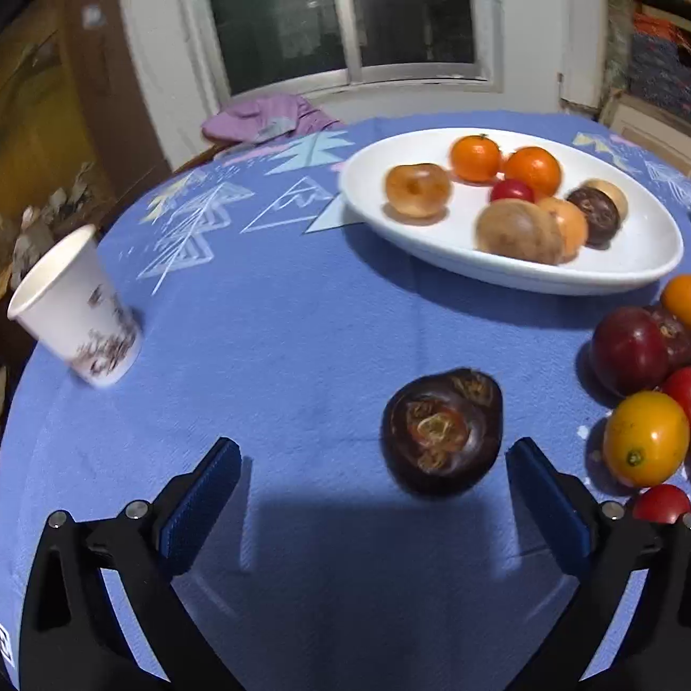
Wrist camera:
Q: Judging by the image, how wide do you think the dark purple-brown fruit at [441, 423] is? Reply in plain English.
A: From the image, the width of the dark purple-brown fruit at [441, 423] is estimated at 4.1 centimetres.
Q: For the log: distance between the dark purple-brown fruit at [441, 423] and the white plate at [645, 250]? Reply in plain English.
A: As the crow flies, the dark purple-brown fruit at [441, 423] to the white plate at [645, 250] is 20.0 centimetres.
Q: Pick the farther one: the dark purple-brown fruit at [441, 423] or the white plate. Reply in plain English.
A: Seen from the camera, of the dark purple-brown fruit at [441, 423] and the white plate the further one is the white plate.
